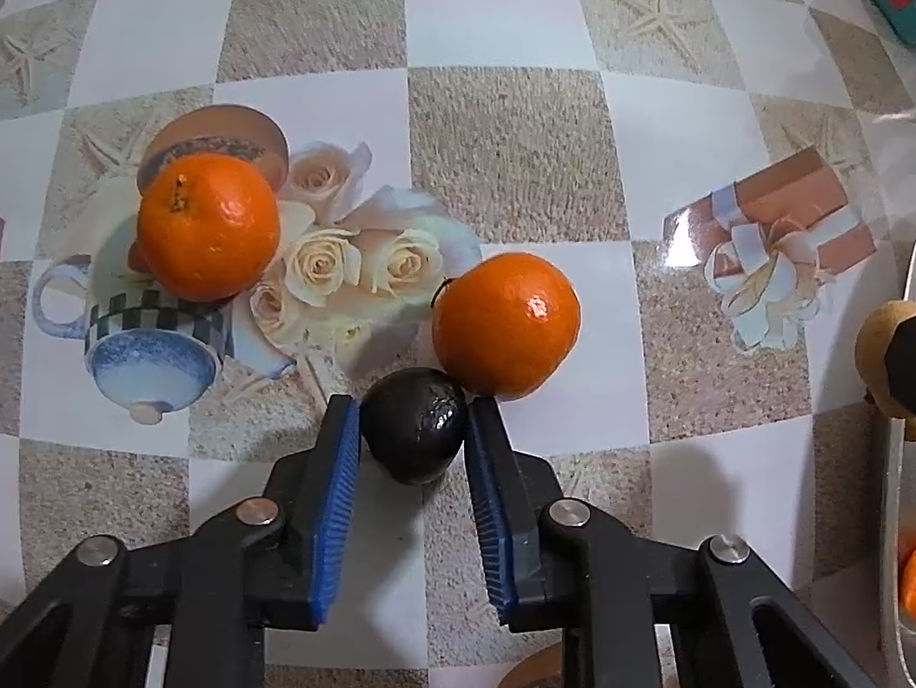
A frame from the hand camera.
The breadth of the dark round fruit @ x=413, y=417 is about 2.6 centimetres.
The camera's distance to the dark round fruit @ x=413, y=417 comes out to 11.9 centimetres.
The estimated distance from the dark round fruit @ x=413, y=417 to the tangerine @ x=210, y=217 is 6.8 centimetres.
